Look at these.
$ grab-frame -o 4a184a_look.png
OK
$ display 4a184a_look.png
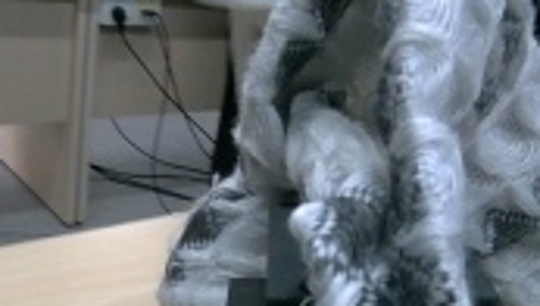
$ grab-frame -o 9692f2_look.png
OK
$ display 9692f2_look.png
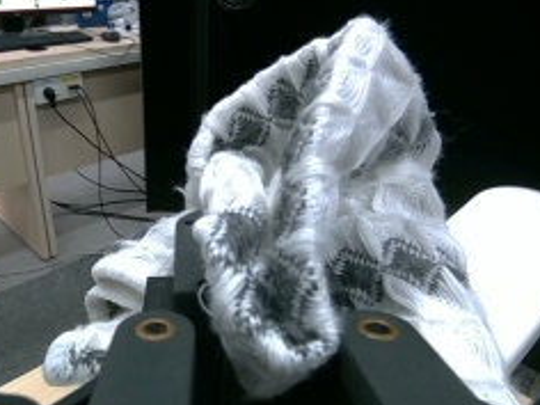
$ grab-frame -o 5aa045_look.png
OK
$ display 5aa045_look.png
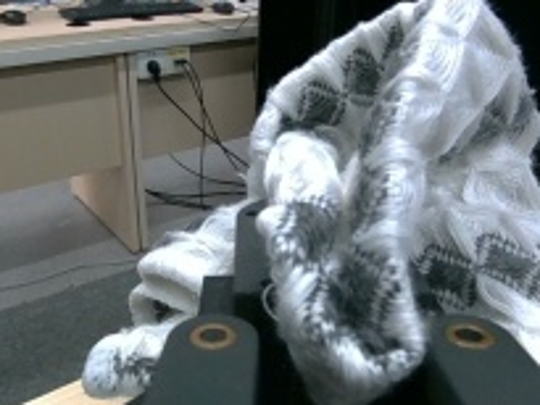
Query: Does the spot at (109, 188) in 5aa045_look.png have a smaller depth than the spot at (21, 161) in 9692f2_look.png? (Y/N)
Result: N.
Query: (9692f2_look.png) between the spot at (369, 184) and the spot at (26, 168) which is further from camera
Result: The spot at (26, 168).
